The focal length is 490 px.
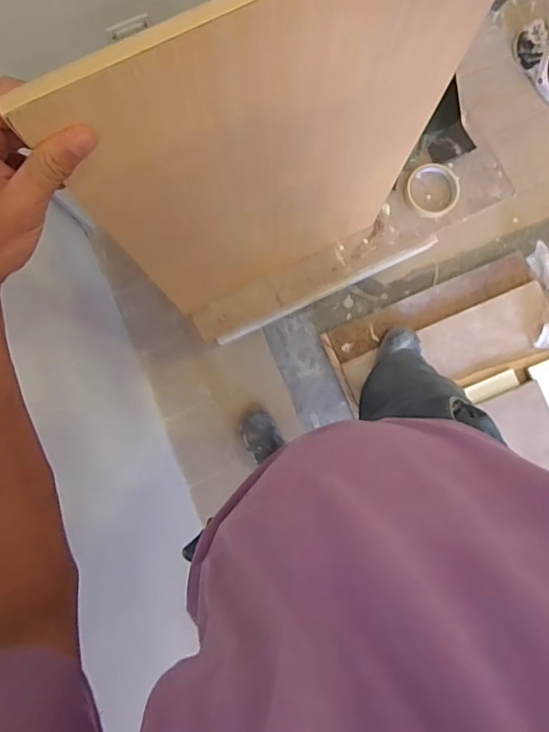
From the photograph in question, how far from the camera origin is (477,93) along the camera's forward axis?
1569 millimetres

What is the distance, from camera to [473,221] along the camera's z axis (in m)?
1.464

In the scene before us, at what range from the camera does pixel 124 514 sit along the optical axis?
0.854 m

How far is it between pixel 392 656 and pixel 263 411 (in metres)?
1.244

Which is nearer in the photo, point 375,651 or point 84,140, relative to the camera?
point 375,651

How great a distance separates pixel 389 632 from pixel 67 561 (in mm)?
245

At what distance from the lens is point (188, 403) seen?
56.23 inches

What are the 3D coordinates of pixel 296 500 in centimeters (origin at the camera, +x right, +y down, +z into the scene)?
(1.4, 8.9, 33.8)

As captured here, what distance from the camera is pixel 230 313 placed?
2.770 ft

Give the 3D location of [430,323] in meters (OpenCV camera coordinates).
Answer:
(0.461, -0.131, 1.465)

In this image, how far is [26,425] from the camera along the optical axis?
0.334m

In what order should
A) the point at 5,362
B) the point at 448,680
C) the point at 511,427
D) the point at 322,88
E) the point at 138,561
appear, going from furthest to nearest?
the point at 511,427, the point at 138,561, the point at 322,88, the point at 5,362, the point at 448,680

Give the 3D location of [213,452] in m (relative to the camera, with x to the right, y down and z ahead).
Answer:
(-0.183, 0.250, 1.455)

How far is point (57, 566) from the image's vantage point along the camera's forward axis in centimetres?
34.7

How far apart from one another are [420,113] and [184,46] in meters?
0.330

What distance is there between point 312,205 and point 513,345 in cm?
104.2

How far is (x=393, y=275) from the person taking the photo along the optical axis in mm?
1482

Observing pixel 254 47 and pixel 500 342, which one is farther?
pixel 500 342

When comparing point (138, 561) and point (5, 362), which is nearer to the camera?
point (5, 362)

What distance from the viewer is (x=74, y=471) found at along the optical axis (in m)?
0.779

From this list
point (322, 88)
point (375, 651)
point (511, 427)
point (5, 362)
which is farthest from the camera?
point (511, 427)

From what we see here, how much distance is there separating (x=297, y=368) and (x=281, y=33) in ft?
3.975

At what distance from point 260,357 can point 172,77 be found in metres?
1.162
